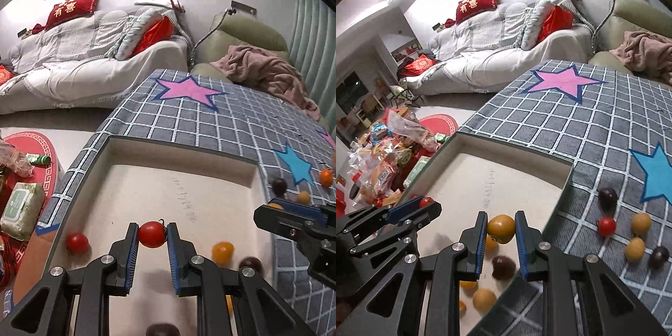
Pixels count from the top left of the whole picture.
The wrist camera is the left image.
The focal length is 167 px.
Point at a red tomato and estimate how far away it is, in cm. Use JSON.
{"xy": [152, 234], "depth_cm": 11.1}
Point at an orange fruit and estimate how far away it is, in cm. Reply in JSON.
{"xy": [223, 251], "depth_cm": 13.9}
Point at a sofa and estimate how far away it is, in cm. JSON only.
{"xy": [97, 54], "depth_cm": 109.4}
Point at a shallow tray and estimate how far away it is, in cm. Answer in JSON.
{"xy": [178, 151], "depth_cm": 21.2}
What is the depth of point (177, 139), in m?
0.265
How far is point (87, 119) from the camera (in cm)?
119.1
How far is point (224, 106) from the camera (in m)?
0.350
